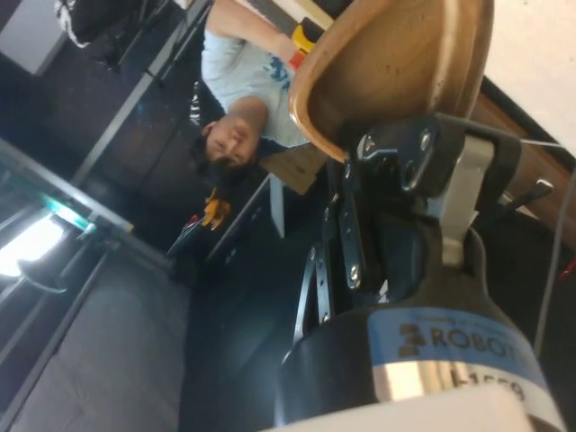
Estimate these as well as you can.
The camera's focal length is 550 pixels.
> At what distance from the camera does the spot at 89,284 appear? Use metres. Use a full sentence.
The z-distance from the camera to the spot at 89,284 is 3.543 m.
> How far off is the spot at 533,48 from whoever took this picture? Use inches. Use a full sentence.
Seen from the camera, the spot at 533,48 lies at a depth of 18.6 in.
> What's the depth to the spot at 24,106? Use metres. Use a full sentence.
From the lens, the spot at 24,106 is about 3.808 m away.
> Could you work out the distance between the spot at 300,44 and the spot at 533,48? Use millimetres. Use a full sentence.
The spot at 300,44 and the spot at 533,48 sit about 740 mm from each other.
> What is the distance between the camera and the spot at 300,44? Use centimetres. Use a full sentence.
In camera coordinates, the spot at 300,44 has a depth of 115.0 cm.
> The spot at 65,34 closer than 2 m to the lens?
no
